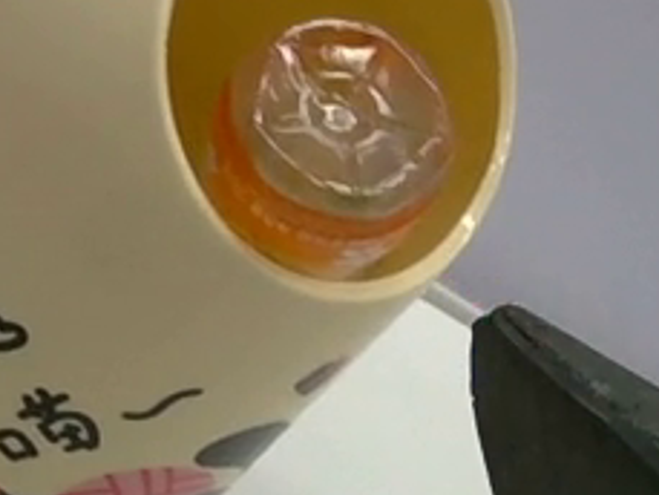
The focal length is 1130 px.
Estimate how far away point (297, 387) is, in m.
0.353
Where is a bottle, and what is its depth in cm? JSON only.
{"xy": [332, 122], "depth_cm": 29.1}
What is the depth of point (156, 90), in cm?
27.7
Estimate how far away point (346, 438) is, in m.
0.671
